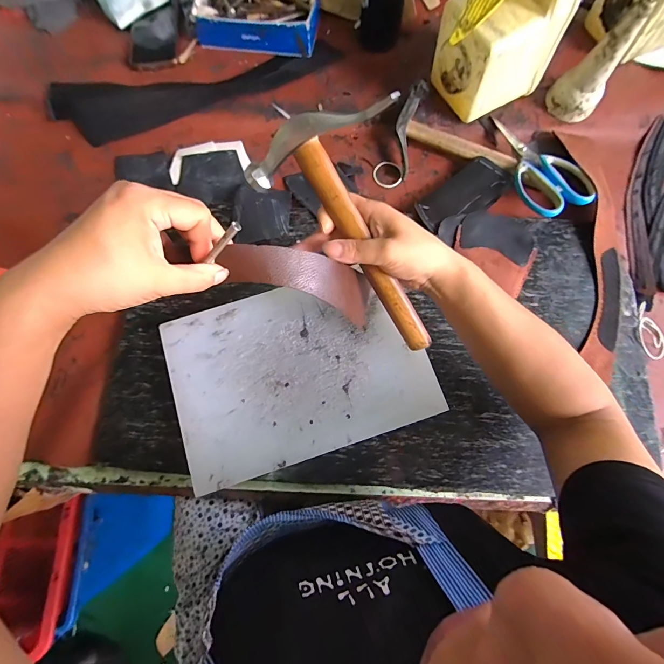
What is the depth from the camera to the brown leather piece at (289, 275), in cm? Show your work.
Edge pixels: (222, 251), (368, 302)
True span across the line of sight ≈ 13.8 cm
Apparent span = √((368 - 222)² + (302 - 251)²) = 155 px
Focal length ≈ 350 px
Depth = focal length × true span / apparent span = 350 × 13.8 / 155 = 31.2 cm
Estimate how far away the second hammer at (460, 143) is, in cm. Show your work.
Edge pixels: (413, 85), (511, 169)
True span across the line of sight ≈ 18.8 cm
Apparent span = √((511 - 413)² + (169 - 85)²) = 129 px
Depth = focal length × true span / apparent span = 350 × 18.8 / 129 = 51.0 cm
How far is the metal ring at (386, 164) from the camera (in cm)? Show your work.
Edge pixels: (372, 175), (403, 175)
True span across the line of sight ≈ 4.7 cm
Apparent span = 403 - 372 = 31 px
Depth = focal length × true span / apparent span = 350 × 4.7 / 31 = 53.1 cm
